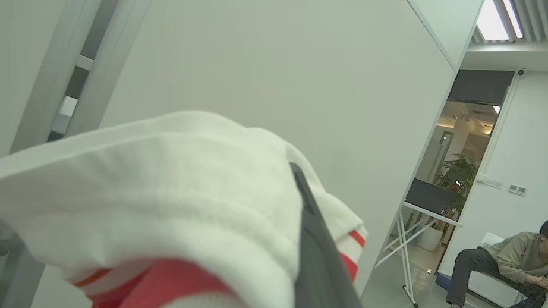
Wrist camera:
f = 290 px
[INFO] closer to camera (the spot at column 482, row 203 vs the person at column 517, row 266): the person at column 517, row 266
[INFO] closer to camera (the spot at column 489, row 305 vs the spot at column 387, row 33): the spot at column 387, row 33
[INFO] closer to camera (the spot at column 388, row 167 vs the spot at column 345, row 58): the spot at column 345, row 58
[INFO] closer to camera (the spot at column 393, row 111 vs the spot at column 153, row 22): the spot at column 153, row 22
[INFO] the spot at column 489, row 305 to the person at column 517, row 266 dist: 20.8 inches
